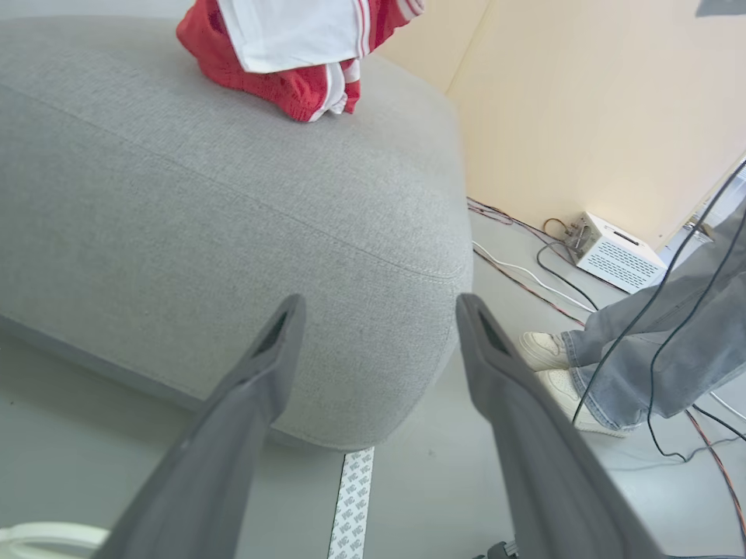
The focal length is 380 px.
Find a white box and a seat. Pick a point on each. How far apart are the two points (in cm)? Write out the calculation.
White box: pixel (611, 252), depth ~ 142.1 cm
Seat: pixel (149, 195), depth ~ 30.6 cm
Gap across the image ~ 109.6 cm
Depth gap = 142.1 - 30.6 = 111.5 cm
Total distance = sqrt(gap across the image**2 + depth gap**2) = sqrt(109.6**2 + 111.5**2) = 156.3 cm
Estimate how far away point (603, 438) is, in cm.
80.4
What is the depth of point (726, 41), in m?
1.16
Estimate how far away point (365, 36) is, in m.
0.37
